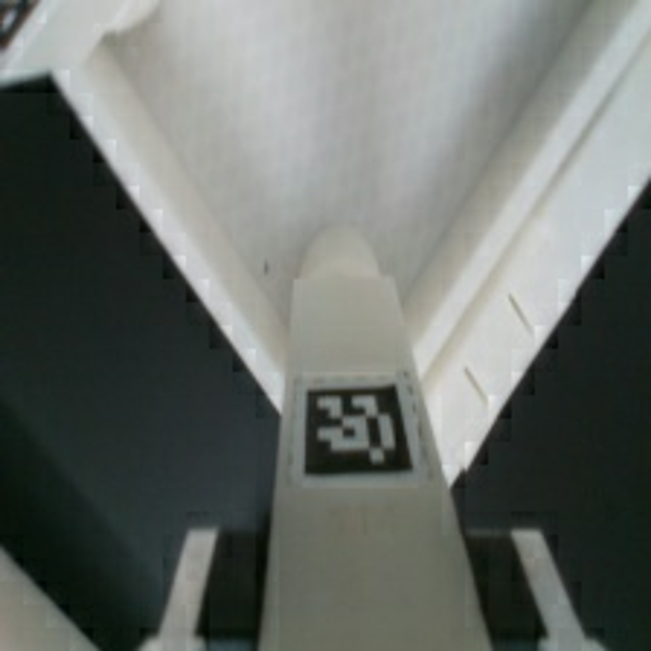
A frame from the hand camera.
the depth at the tabletop at x=321, y=117?
1. 16.6 cm
2. 28.0 cm
-> 1
Distance from the spot at x=501, y=466 to the tabletop at x=321, y=117?
1. 11.3 cm
2. 19.5 cm
-> 1
Estimate depth: the spot at x=428, y=257.
1. 12.2 cm
2. 17.7 cm
-> 2
What depth would a depth sensor at the camera report for the spot at x=265, y=94?
1. 16.4 cm
2. 9.4 cm
-> 1
Can you measure the spot at x=120, y=611 to the spot at x=265, y=94?
1. 7.5 cm
2. 14.7 cm
3. 56.2 cm
4. 28.8 cm
-> 2
Which one's nearer, the spot at x=338, y=216 or the spot at x=120, y=611?
1. the spot at x=338, y=216
2. the spot at x=120, y=611
-> 1
camera distance: the spot at x=501, y=466 less than the spot at x=553, y=228?
1. No
2. Yes
-> 1
